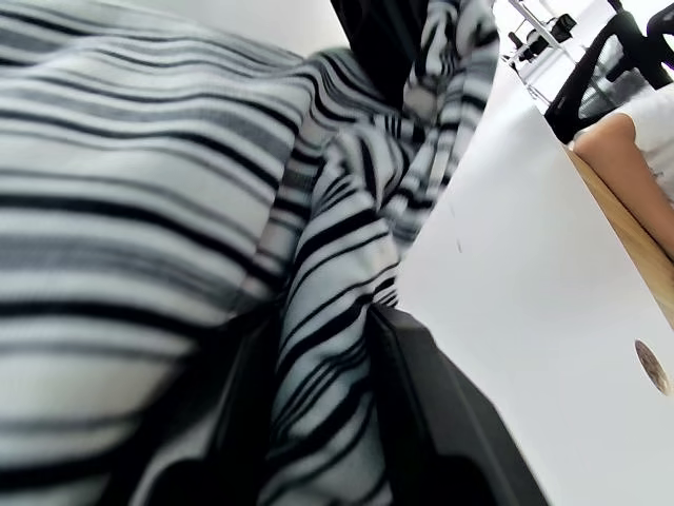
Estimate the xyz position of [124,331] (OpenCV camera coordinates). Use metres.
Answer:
(-0.046, 0.012, 0.070)

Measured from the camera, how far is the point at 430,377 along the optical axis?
6.4cm

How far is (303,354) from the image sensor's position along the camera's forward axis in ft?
0.266

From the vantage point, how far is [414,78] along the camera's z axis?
12.9 centimetres

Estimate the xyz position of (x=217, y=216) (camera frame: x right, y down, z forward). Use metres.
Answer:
(-0.031, -0.016, 0.084)

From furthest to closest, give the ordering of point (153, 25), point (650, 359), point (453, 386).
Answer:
point (650, 359) → point (153, 25) → point (453, 386)

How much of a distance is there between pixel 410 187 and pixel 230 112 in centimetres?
6.5

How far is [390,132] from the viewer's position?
12.7cm

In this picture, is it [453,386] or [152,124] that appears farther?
[152,124]

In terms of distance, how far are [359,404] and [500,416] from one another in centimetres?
2.9

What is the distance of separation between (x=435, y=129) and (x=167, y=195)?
0.099 meters

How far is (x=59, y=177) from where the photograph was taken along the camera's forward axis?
7.9cm

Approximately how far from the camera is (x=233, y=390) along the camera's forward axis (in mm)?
64

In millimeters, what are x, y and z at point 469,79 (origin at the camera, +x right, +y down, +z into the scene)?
(53, -78, 126)

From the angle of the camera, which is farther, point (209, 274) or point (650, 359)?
point (650, 359)

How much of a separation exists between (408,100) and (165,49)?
94 mm

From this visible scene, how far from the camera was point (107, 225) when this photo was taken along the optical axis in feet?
0.248

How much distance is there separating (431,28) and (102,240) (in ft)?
0.455

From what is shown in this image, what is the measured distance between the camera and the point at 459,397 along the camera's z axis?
0.061 m

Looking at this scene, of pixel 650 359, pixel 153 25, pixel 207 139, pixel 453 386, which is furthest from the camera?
pixel 650 359

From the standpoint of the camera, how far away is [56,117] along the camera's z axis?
91mm

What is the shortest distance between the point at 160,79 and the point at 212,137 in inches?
1.57

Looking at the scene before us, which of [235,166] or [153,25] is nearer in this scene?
[235,166]
